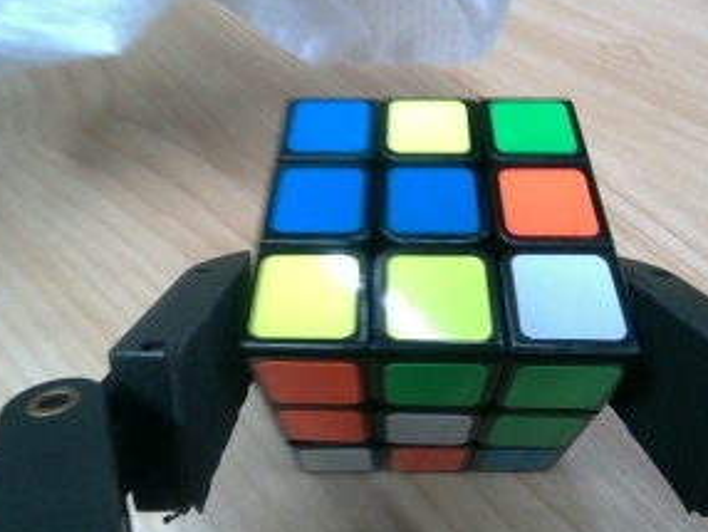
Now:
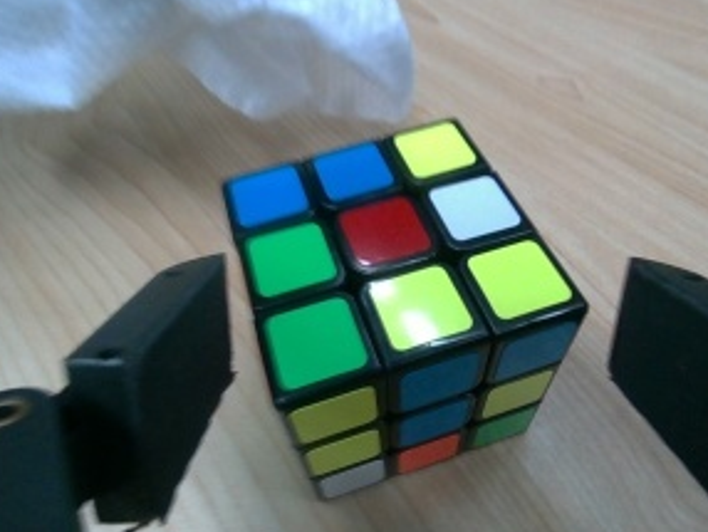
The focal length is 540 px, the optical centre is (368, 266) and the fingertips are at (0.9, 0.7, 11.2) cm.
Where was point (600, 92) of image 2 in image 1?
[668, 58]
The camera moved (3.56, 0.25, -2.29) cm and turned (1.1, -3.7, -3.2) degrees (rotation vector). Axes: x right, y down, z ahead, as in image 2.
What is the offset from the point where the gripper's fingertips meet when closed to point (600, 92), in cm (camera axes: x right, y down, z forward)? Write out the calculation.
Match in image 1: (668, 58)
Lens distortion: small
Corrected for the turn = (668, 58) rotated by (-1.1, 3.7, 3.2) degrees = (724, 80)
Disparity in x = 724 - 600 = 124 px
Pixels from centre = 724 - 368 = 356 px
Depth = (focal length * move right - pixels from centre * move ahead) / disparity = (540 * 3.56 - 356 * (-2.29)) / 124 = (1922.4 - (-815.24)) / 124 = 2737.64 / 124 = 22.1 cm
Right of the camera = (x - centre x) * depth / focal length = (600 - 368) * 22.1 / 540 = 9.5 cm
Down from the camera = (y - centre y) * depth / focal length = (92 - 266) * 22.1 / 540 = -7.1 cm
Offset = (right, down, depth) - fingertips = (9.5, -7.1, 22.1) - (0.9, 0.7, 11.2) = (8.6, -7.8, 10.9) cm
Between the fingers? no
